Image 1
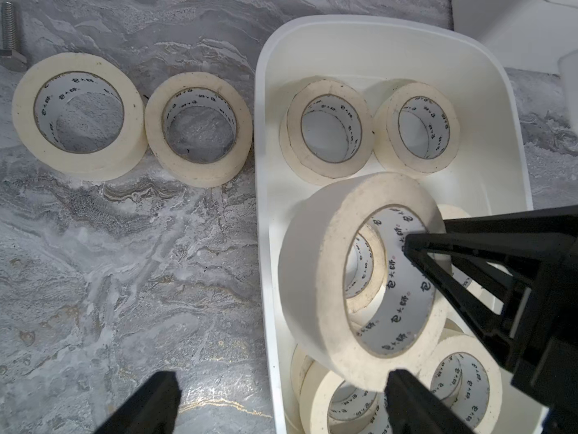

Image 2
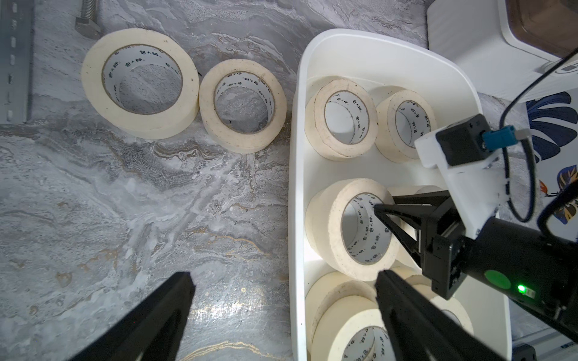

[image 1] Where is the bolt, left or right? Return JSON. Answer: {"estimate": "left"}
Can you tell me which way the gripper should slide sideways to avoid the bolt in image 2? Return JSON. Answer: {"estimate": "right"}
